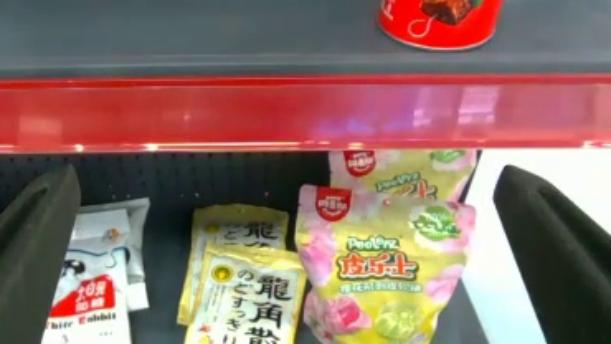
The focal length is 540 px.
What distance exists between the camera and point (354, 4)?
35.5 centimetres

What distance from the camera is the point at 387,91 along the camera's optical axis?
30.1 cm

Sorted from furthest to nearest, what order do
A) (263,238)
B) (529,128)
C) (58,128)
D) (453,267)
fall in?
(263,238) > (453,267) > (529,128) > (58,128)

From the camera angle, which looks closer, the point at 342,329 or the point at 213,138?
the point at 213,138

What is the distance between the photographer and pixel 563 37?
337mm

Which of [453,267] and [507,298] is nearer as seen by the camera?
[453,267]

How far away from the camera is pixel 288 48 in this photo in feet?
0.99

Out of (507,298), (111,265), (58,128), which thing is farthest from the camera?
(507,298)

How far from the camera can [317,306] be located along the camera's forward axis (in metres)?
0.64

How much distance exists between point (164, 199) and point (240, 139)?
523mm

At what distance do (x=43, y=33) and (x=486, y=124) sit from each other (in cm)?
26.2

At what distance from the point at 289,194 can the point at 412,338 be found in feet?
0.87

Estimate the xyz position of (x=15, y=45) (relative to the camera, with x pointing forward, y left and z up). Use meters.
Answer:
(0.300, 0.168, 0.073)

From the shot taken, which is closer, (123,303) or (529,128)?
(529,128)

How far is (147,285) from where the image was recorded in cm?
70.4

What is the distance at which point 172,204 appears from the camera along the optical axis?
788 millimetres

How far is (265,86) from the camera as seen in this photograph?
0.29 m

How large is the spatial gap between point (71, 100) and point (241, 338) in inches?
16.89

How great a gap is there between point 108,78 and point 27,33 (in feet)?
0.26

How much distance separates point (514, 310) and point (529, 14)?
3.479 ft

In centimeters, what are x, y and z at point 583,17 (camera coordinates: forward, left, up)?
(35.7, -16.6, 9.3)

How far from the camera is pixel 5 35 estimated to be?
1.022 ft

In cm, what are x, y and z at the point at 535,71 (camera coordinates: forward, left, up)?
(31.4, -12.2, 5.3)
